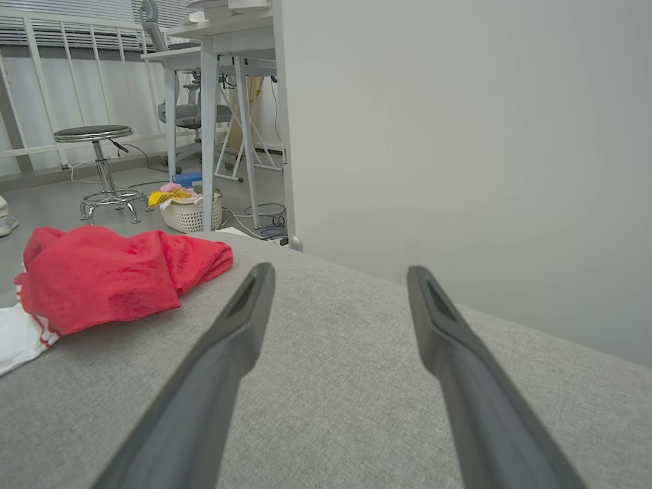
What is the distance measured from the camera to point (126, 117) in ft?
9.267

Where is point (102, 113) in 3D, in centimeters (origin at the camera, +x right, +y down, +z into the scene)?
(-183.3, -107.7, 267.3)

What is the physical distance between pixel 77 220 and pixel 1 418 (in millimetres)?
1860

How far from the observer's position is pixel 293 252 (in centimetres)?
51.2

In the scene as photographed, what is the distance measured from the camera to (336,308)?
13.52 inches

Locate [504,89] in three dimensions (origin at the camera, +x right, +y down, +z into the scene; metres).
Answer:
(0.243, -0.211, 0.445)

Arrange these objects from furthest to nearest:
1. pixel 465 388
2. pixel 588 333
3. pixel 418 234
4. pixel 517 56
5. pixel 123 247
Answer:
pixel 418 234 → pixel 588 333 → pixel 517 56 → pixel 123 247 → pixel 465 388

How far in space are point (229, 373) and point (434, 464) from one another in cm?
17.5

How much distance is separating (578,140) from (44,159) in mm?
3301

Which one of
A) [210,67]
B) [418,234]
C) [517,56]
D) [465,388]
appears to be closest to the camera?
[465,388]

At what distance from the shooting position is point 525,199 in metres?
0.476

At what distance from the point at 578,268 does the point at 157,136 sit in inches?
130.39

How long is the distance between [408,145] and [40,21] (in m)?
2.914

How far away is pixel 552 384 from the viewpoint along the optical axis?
0.250m

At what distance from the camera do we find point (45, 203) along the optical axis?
2.058 m

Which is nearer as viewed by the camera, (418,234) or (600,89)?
(600,89)

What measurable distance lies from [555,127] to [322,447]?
0.465m

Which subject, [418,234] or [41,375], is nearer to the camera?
[41,375]

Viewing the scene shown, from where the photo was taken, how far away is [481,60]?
0.450 m

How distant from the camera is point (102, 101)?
104.25 inches

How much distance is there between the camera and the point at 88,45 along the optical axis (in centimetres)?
243.2

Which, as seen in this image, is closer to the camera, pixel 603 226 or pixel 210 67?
pixel 603 226

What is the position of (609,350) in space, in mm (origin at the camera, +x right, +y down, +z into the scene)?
(414, 156, 471)
